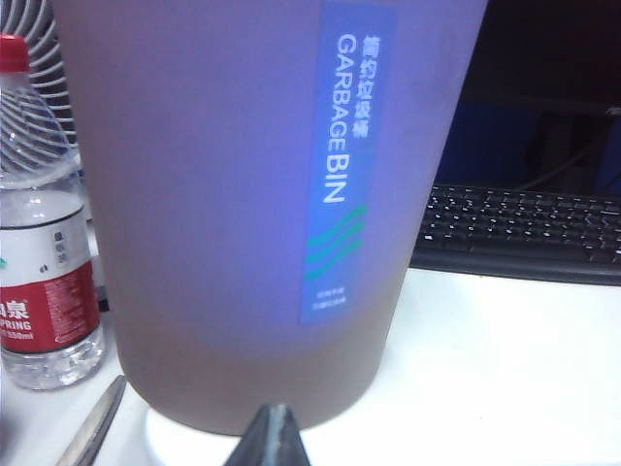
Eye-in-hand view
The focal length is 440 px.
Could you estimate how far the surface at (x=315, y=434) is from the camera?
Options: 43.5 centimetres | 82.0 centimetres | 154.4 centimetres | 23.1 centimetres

23.1 centimetres

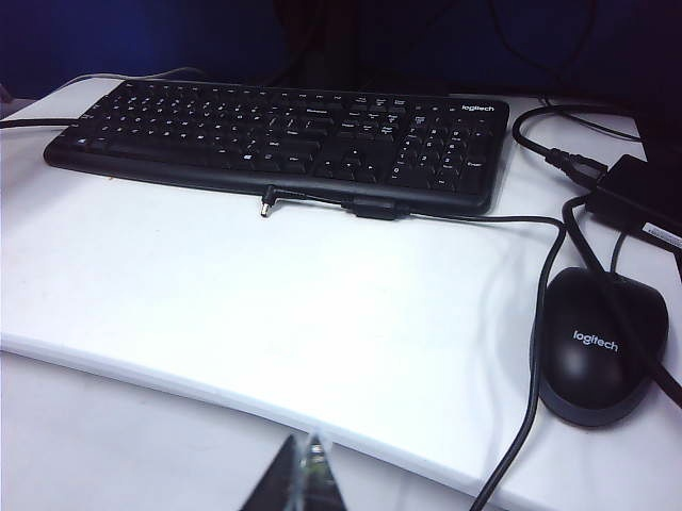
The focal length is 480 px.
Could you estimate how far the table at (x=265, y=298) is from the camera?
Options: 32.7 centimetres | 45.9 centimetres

32.7 centimetres

